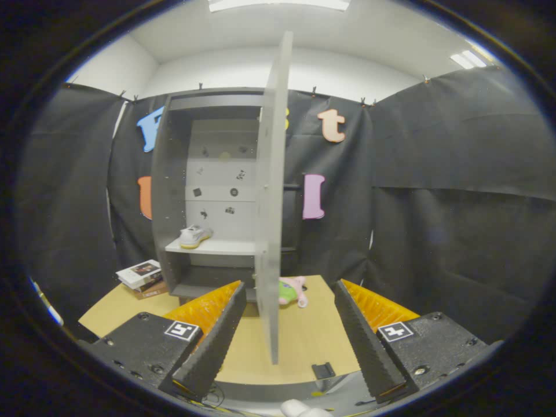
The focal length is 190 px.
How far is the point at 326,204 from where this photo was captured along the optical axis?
1243 millimetres

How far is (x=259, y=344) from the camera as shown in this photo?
431 millimetres

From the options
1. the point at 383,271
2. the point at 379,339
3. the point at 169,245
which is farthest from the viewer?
the point at 383,271

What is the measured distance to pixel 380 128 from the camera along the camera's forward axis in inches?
45.39

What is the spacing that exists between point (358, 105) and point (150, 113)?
1.576 m

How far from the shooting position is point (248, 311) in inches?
25.14

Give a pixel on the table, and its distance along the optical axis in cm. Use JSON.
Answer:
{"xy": [306, 342], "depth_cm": 44.4}

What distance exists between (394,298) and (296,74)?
2.097 meters

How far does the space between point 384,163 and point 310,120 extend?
62.8 centimetres

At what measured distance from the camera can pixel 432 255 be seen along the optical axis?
2.623ft

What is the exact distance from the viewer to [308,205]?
3.990 ft

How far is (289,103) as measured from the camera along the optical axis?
1.166 m

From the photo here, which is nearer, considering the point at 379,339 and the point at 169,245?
the point at 379,339

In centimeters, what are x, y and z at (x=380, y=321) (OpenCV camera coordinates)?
(5.7, 7.3, 7.8)

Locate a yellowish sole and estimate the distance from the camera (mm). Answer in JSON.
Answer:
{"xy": [189, 247], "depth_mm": 522}

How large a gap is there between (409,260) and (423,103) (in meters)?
1.180

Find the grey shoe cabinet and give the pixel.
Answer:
(171,191)

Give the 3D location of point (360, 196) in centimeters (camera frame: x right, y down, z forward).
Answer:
(59.0, -10.3, 127.1)

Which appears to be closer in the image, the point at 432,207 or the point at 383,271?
the point at 432,207

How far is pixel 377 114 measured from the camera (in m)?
1.162
